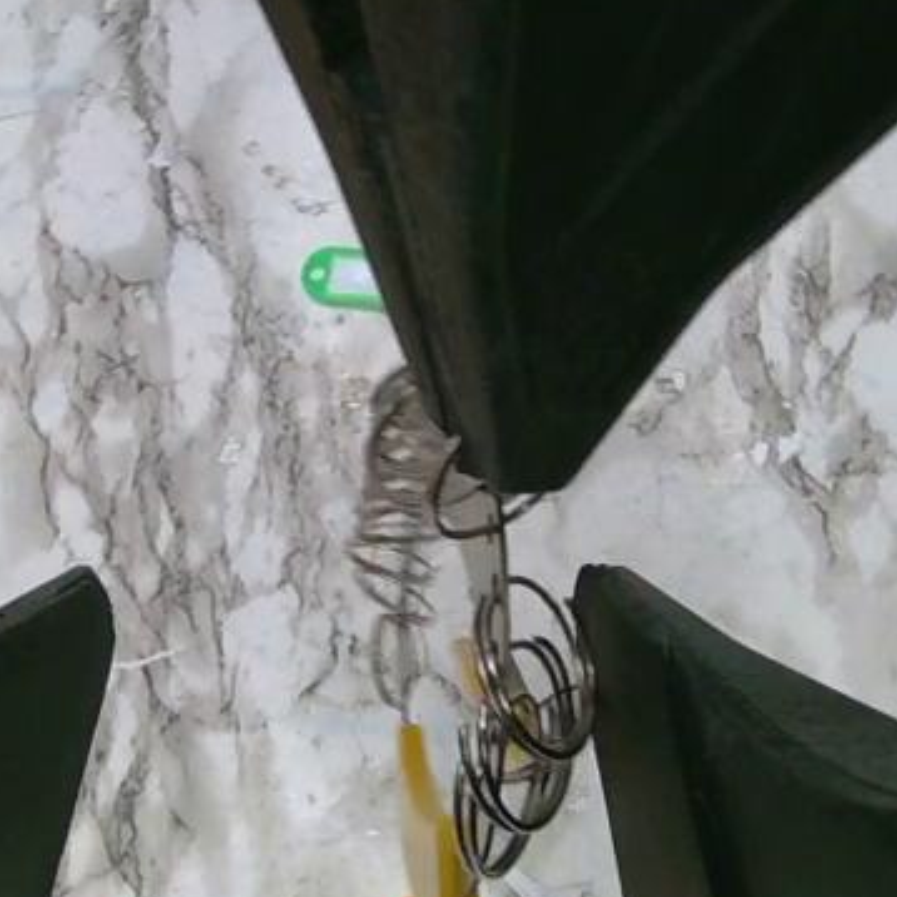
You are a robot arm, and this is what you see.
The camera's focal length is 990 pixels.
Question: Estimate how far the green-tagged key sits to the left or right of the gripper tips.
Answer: 0.010 meters left.

